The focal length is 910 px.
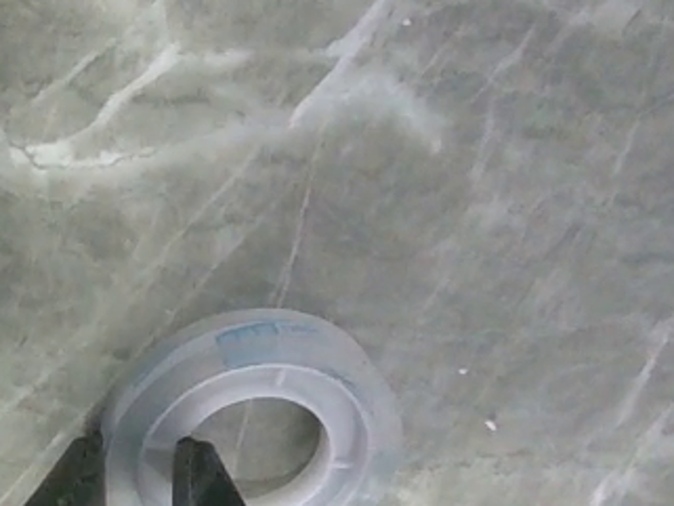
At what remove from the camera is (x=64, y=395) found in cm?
13.9

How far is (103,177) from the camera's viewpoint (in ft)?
0.413

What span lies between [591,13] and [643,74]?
14mm

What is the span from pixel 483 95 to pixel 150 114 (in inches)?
1.93

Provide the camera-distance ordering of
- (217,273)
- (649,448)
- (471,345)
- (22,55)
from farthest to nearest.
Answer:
(649,448) → (471,345) → (217,273) → (22,55)

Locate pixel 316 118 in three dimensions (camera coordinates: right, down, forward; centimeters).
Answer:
(-0.4, -1.9, 13.3)

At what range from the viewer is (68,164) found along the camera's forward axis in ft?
0.405

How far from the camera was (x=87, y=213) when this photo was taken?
0.417ft

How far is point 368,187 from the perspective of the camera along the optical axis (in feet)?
0.461

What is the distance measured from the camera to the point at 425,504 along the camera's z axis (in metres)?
0.175

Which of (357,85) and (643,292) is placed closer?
(357,85)

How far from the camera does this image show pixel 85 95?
120mm

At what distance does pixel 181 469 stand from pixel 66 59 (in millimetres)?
56

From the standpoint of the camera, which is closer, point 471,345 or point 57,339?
point 57,339

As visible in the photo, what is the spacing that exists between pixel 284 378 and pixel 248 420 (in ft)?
0.036

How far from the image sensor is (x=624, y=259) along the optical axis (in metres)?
0.162

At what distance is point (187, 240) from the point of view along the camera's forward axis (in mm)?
134

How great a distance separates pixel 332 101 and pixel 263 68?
12mm

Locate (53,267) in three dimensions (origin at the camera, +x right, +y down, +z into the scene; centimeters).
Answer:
(-4.1, 0.2, 12.9)

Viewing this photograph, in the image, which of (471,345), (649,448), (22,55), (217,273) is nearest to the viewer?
(22,55)

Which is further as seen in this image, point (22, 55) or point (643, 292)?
point (643, 292)

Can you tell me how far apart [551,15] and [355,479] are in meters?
0.082

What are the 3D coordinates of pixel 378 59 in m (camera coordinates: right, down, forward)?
(0.005, -0.026, 0.132)
